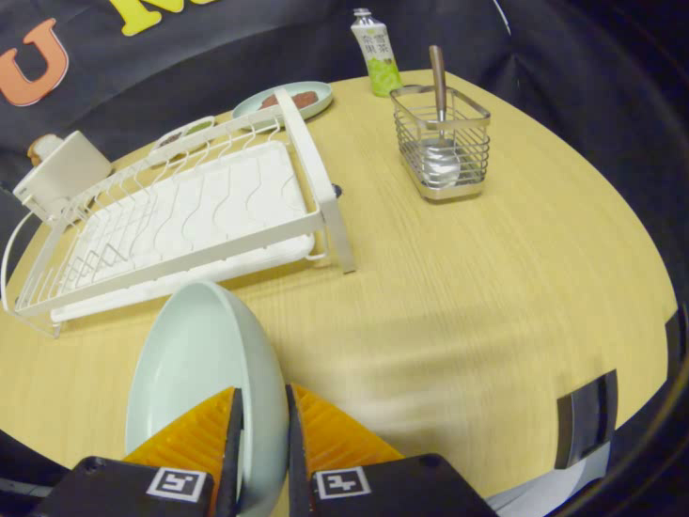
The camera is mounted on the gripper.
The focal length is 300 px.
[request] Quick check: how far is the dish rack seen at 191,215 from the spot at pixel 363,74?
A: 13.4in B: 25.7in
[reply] B: 25.7in
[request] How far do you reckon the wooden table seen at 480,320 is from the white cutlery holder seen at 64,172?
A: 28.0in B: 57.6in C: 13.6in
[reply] A: 28.0in
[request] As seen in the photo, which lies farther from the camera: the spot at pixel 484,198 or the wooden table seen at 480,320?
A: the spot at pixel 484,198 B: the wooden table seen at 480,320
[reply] A: the spot at pixel 484,198
